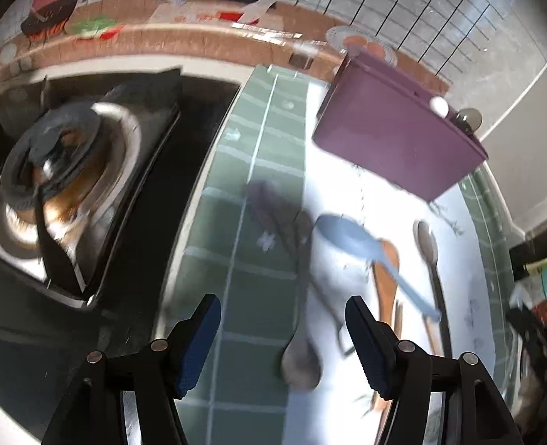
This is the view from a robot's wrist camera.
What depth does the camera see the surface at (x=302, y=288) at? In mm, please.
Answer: 164 millimeters
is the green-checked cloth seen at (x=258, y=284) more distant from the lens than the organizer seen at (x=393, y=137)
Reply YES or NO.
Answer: NO
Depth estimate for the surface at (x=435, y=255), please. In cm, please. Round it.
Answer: 22 centimeters
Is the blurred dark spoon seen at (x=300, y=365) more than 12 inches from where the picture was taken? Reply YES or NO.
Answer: NO
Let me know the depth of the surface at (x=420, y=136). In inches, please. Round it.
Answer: 7 inches
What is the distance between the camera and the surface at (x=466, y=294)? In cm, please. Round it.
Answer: 21 centimeters
